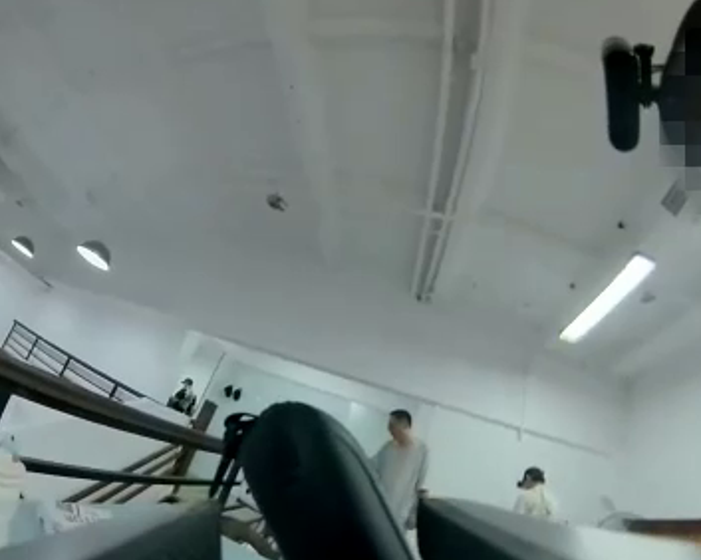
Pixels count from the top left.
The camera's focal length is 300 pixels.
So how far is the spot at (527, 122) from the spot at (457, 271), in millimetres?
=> Estimated: 1760 mm.
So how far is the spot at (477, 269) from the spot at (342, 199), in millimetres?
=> Estimated: 1705 mm.
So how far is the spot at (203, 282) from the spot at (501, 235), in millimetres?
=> Estimated: 4043 mm.
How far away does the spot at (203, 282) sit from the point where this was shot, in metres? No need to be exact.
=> 4.34 m or so.
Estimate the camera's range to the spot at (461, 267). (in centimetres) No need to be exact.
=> It's roughly 346 cm from the lens.
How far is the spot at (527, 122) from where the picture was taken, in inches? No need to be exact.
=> It's roughly 82 in from the lens.
